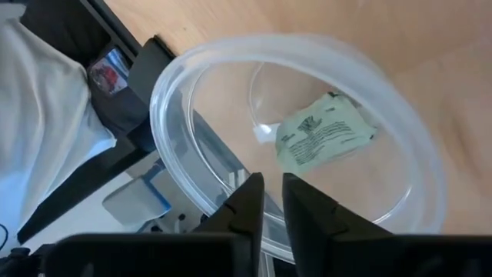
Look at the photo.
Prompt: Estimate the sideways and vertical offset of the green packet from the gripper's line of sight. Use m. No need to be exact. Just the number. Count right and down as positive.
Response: (+0.03, -0.02)

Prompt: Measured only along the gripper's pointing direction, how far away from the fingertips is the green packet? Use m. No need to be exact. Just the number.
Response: 0.02

